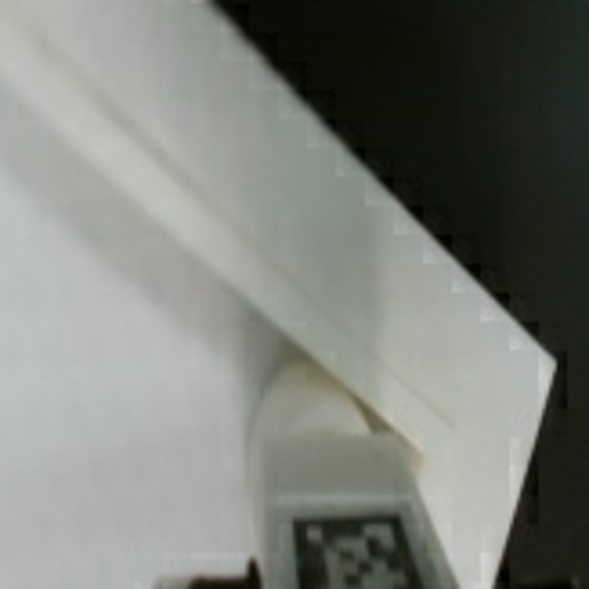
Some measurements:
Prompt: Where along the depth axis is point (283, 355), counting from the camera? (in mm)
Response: Maybe 154 mm.

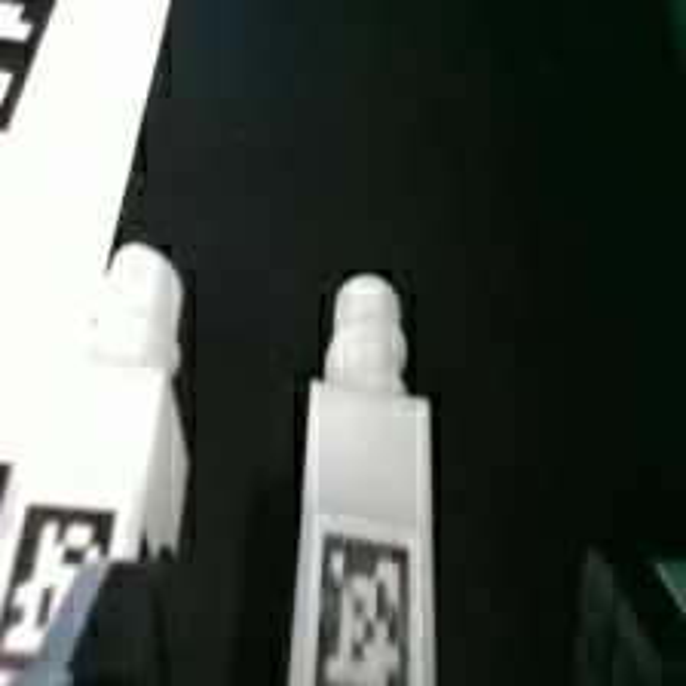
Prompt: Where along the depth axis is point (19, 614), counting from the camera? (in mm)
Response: Maybe 96 mm.

